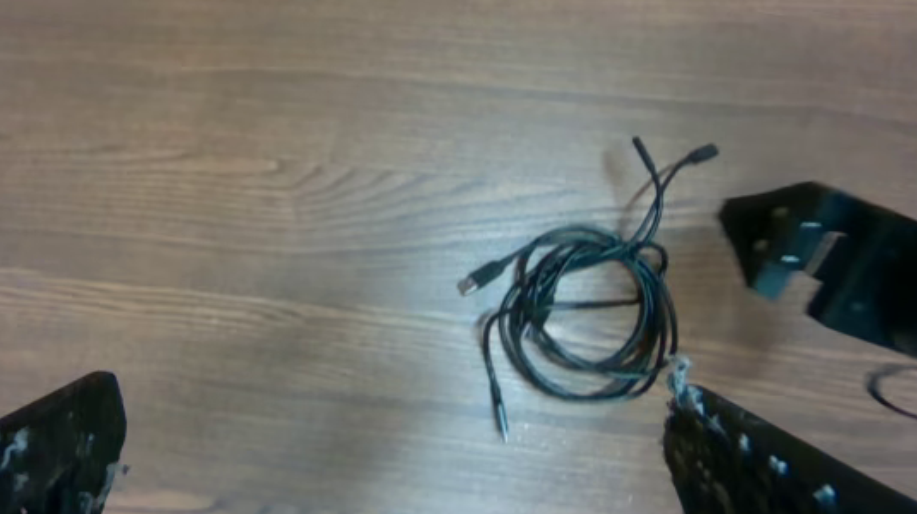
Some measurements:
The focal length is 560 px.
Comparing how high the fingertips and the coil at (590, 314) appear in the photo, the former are lower.
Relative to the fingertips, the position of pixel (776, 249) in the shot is higher.
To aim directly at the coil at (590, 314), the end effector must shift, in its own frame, down.
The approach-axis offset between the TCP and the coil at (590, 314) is 317 mm.
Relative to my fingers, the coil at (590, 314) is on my right.
